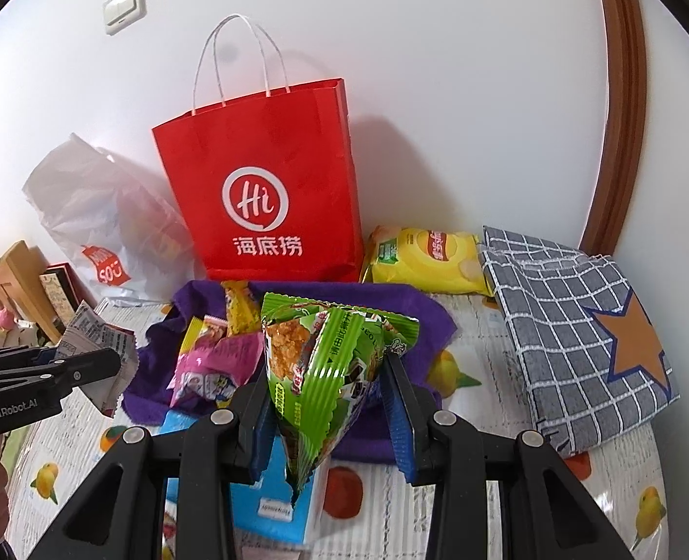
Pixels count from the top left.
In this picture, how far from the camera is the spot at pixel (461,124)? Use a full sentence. From the viewpoint of this photo, the spot at pixel (461,124) is 37.0 cm away.
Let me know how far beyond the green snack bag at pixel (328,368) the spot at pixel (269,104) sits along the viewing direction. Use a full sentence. The spot at pixel (269,104) is farther from the camera than the green snack bag at pixel (328,368) by 16.9 cm.
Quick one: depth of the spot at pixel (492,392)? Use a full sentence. The spot at pixel (492,392) lies at roughly 27.8 cm from the camera.
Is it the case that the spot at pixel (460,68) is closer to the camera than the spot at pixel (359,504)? no
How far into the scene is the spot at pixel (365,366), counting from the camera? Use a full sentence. The z-distance from the camera to the spot at pixel (365,366) is 9.1 cm.
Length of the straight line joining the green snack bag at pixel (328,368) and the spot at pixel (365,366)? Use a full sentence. The 3D distance between the green snack bag at pixel (328,368) and the spot at pixel (365,366) comes to 1.5 cm.
